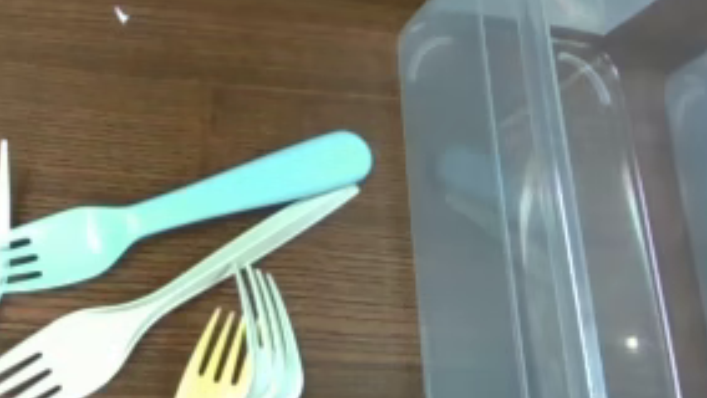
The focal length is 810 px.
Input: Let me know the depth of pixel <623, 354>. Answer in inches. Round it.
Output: 14
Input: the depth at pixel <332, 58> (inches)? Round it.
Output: 13
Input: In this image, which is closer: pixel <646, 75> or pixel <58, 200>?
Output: pixel <58, 200>
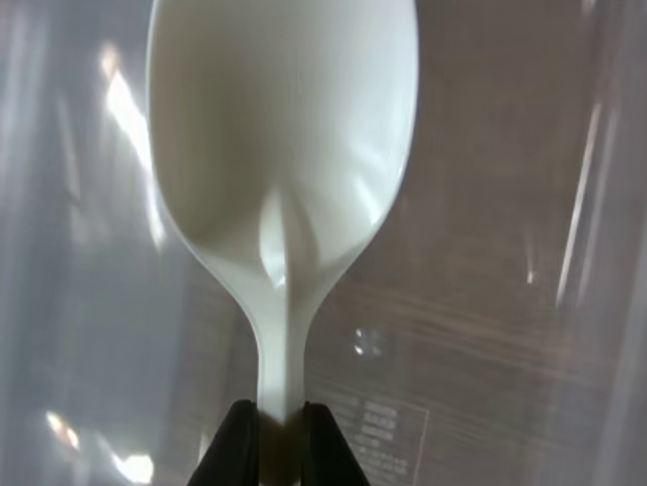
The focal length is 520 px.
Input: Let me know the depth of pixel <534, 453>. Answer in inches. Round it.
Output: 7
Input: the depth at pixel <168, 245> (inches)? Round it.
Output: 8
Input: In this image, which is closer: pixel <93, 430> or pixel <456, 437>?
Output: pixel <456, 437>
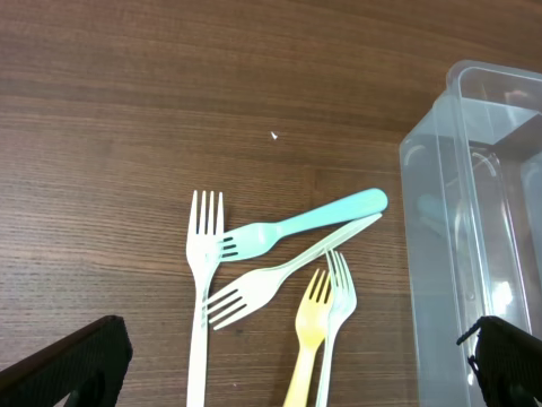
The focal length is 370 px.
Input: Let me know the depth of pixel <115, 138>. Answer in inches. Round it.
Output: 12
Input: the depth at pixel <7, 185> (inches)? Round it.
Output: 11
